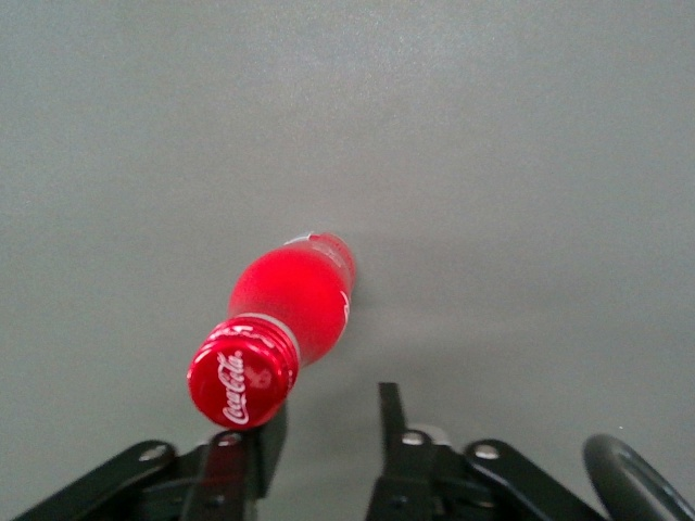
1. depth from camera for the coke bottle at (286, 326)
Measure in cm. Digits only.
12.9
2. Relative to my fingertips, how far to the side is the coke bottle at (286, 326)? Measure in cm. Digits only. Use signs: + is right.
-1.1
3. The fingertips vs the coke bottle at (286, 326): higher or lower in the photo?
lower
